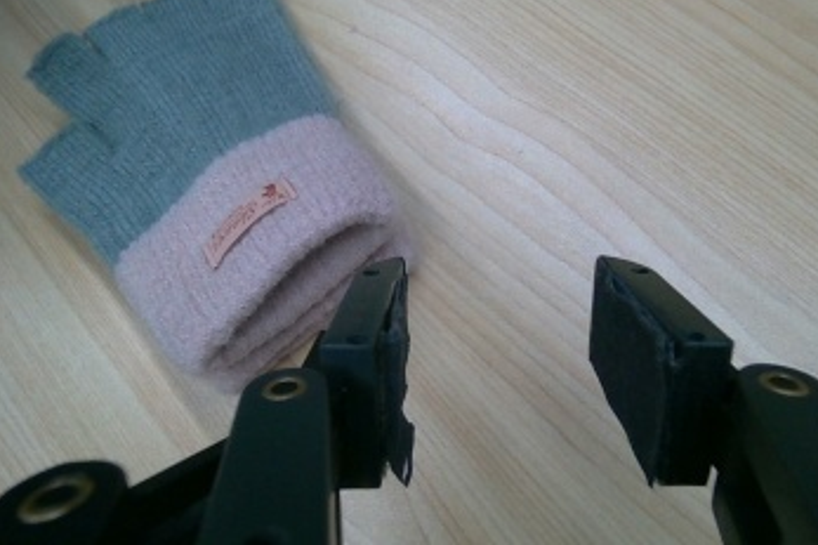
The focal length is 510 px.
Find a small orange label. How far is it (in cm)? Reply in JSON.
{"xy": [279, 192], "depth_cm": 14.8}
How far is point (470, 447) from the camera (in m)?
0.162
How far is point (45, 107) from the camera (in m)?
0.210
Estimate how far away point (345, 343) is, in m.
0.074
